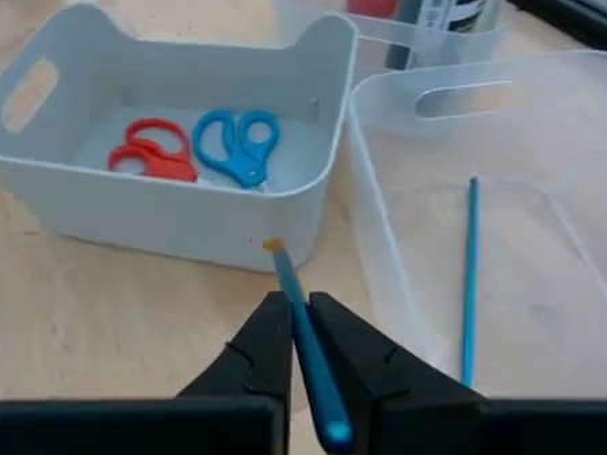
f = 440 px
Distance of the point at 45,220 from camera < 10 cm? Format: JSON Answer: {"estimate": false}
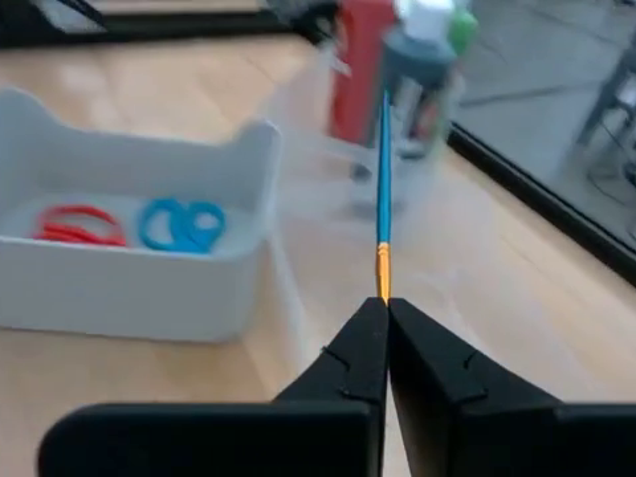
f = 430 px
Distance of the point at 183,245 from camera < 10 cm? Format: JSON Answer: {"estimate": false}
